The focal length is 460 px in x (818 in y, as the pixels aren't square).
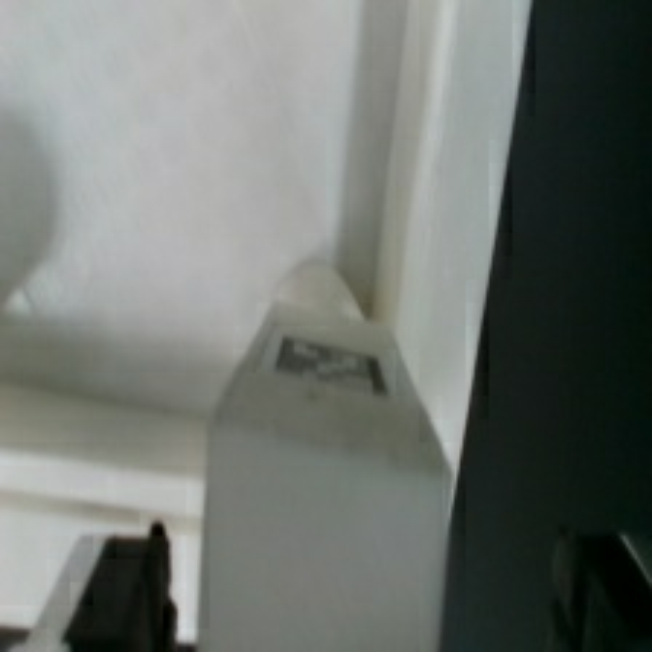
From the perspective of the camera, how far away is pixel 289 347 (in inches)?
3.57

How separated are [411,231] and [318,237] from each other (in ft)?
0.113

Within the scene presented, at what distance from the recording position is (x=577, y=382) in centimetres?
18.1

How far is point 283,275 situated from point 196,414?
3.9 centimetres

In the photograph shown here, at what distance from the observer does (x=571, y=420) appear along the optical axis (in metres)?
0.183

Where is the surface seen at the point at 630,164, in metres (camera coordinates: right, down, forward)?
(0.111, -0.032, 0.170)

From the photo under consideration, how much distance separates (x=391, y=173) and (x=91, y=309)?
0.320ft

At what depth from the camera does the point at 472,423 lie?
17.5 centimetres

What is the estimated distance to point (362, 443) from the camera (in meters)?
0.063

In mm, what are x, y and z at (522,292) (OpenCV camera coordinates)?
(71, -6, 171)

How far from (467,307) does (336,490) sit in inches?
3.45

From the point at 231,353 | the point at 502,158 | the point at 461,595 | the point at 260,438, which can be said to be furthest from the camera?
the point at 461,595

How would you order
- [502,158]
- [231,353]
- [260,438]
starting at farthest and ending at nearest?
[231,353]
[502,158]
[260,438]

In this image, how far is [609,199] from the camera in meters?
0.171

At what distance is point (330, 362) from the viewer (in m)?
0.089

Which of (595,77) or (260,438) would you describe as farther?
(595,77)

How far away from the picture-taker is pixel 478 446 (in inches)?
6.99

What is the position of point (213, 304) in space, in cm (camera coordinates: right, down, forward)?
(-3.8, -0.3, 14.9)

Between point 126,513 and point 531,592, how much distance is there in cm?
15.8

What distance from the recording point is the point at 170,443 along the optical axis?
5.51 inches

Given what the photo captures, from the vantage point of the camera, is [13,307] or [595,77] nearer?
[13,307]

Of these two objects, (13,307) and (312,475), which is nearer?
(312,475)

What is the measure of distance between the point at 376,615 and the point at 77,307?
0.119 meters
